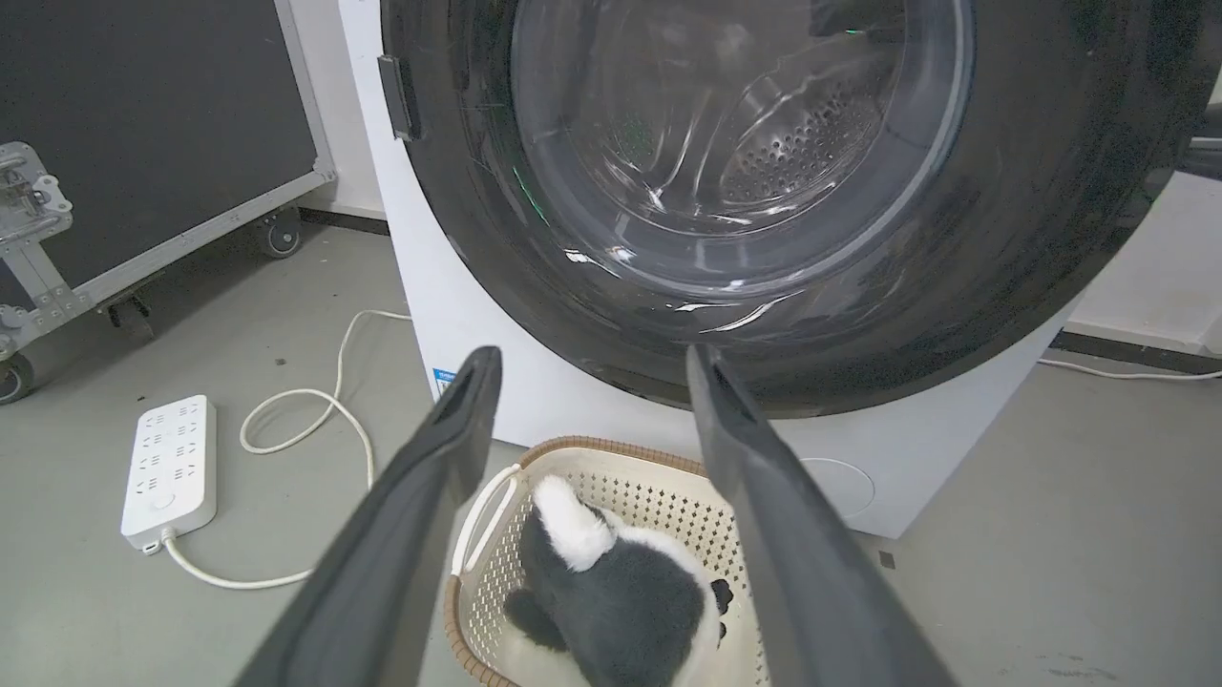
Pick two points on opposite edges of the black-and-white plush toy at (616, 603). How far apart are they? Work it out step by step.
Actual size ≈ 20.2 cm
Endpoints: (519, 551), (713, 655)
Size in the image = √((713 - 519)² + (655 - 551)²) = 220 px
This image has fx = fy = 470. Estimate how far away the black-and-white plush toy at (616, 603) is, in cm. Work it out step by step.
Depth = focal length · actual size / size in the image = 470 · 20.2 / 220 = 43.2 cm
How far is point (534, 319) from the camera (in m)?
0.44
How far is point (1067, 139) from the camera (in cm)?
25.0
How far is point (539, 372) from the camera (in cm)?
54.0
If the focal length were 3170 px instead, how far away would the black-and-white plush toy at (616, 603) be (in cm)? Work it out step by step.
Depth = focal length · actual size / size in the image = 3170 · 20.2 / 220 = 291.1 cm
